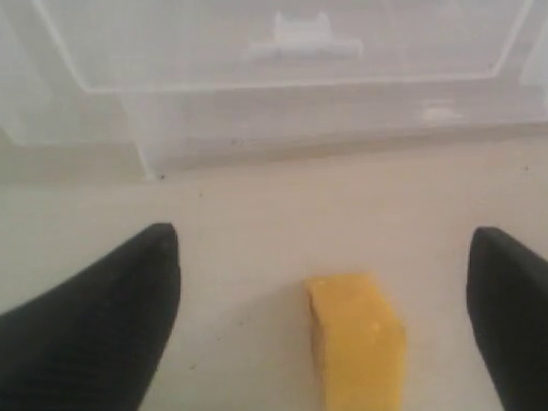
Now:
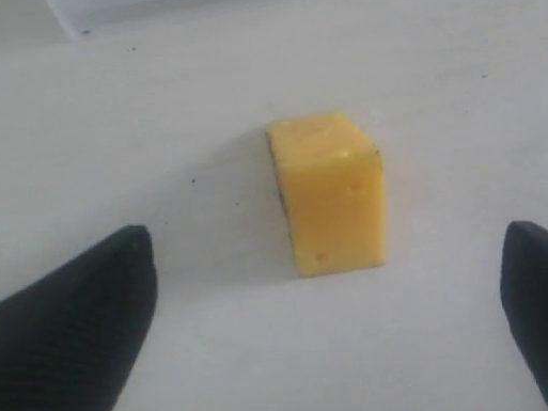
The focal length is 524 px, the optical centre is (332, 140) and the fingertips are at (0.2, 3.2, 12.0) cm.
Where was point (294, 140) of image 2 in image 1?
[331, 303]
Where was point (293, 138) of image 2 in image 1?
[330, 300]
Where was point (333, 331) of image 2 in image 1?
out of view
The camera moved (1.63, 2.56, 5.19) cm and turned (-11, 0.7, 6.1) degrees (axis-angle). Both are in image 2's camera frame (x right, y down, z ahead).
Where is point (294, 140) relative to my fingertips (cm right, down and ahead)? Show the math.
In image 1: (331, 303)
Lens distortion: small
With the camera's turn undone = (331, 303) rotated by (11, -0.7, -6.1) degrees = (336, 197)
Shift in y = 197 - 140 = 57 px
Pixels from centre = 197 - 140 = 57 px
Depth = (focal length · move down - pixels from centre · move ahead) / shift = (524 · 2.56 - 57 · 5.19) / 57 = (1341.44 - 295.83) / 57 = 1045.61 / 57 = 18.3 cm
Right of the camera = (x - centre x) · depth / focal length = (294 - 332) · 18.3 / 524 = -1.3 cm
Down from the camera = (y - centre y) · depth / focal length = (140 - 140) · 18.3 / 524 = 0.0 cm
From the fingertips = (right, down, depth) - fingertips = (-1.3, 0.0, 18.3) - (0.2, 3.2, 12.0) = (-1.5, -3.2, 6.3) cm
Would closing now pinch that exact spot? no
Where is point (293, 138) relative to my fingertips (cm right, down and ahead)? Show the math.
In image 1: (330, 300)
Lens distortion: small
With the camera's turn undone = (330, 300) rotated by (11, -0.7, -6.1) degrees = (335, 195)
Shift in y = 195 - 138 = 57 px
Pixels from centre = 195 - 140 = 55 px
Depth = (focal length · move down - pixels from centre · move ahead) / shift = (524 · 2.56 - 55 · 5.19) / 57 = (1341.44 - 285.45) / 57 = 1055.99 / 57 = 18.5 cm
Right of the camera = (x - centre x) · depth / focal length = (293 - 332) · 18.5 / 524 = -1.4 cm
Down from the camera = (y - centre y) · depth / focal length = (138 - 140) · 18.5 / 524 = -0.1 cm
From the fingertips = (right, down, depth) - fingertips = (-1.4, -0.1, 18.5) - (0.2, 3.2, 12.0) = (-1.6, -3.3, 6.5) cm
Would closing now pinch that exact spot? no
